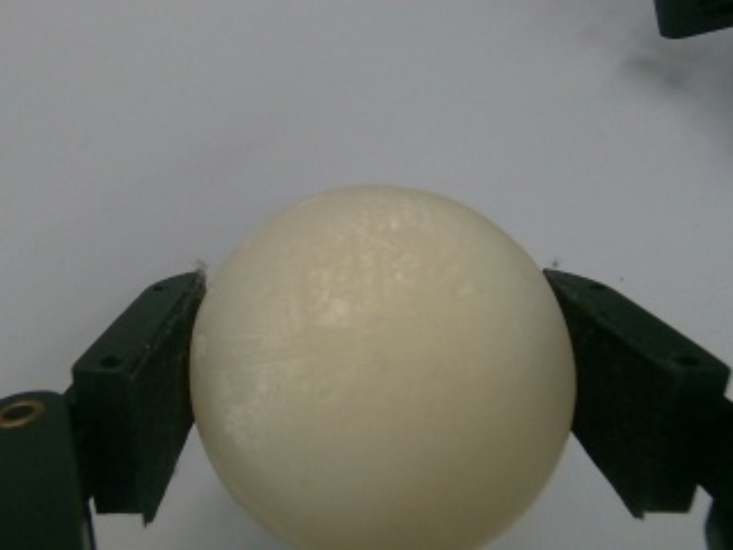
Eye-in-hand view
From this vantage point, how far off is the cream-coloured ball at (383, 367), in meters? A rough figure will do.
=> It's 0.07 m away.
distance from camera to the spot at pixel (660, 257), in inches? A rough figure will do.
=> Close to 8 in.
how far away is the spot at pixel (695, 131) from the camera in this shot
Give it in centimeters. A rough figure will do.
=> Roughly 23 cm.
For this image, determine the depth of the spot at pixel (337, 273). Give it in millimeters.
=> Estimated at 78 mm.
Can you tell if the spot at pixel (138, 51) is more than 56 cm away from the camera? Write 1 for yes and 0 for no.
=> 0
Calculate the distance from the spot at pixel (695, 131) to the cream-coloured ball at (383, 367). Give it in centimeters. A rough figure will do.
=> roughly 22 cm
